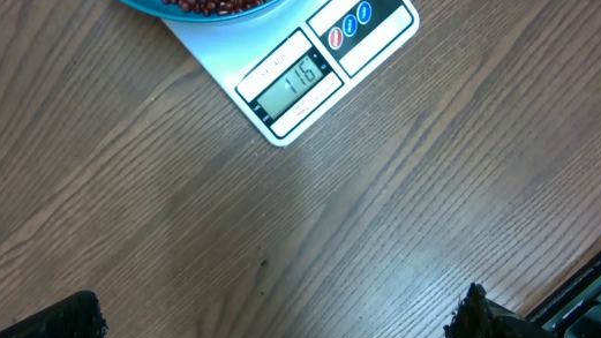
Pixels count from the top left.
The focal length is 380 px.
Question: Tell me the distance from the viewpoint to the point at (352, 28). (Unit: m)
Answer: Around 0.290m.

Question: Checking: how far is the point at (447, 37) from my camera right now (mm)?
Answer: Approximately 314mm.

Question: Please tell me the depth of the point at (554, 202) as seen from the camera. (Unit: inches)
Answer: 13.2in from the camera.

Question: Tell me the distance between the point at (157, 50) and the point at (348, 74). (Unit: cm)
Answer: About 15.4cm, straight-line.

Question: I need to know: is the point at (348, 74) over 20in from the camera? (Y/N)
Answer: N

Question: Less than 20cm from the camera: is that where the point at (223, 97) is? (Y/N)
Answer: N

